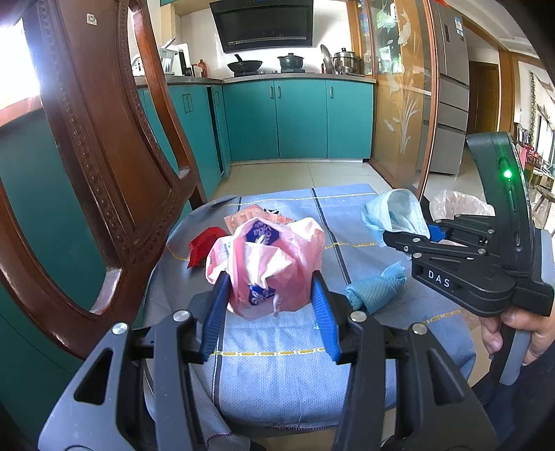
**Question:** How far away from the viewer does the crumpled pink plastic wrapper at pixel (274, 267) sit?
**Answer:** Estimated at 0.11 meters.

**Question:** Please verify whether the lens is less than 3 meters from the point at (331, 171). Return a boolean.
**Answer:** True

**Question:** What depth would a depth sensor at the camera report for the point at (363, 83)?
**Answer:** 1.38 meters, roughly.

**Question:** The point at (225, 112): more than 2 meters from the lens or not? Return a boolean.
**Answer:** False

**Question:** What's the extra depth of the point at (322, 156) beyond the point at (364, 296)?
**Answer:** My estimate is 1.58 meters.

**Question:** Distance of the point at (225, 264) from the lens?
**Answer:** Depth: 0.12 meters.

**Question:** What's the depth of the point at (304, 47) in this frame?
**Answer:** I'd say 1.56 meters.

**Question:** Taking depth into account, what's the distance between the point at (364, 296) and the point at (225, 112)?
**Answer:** Somewhere around 1.77 meters.

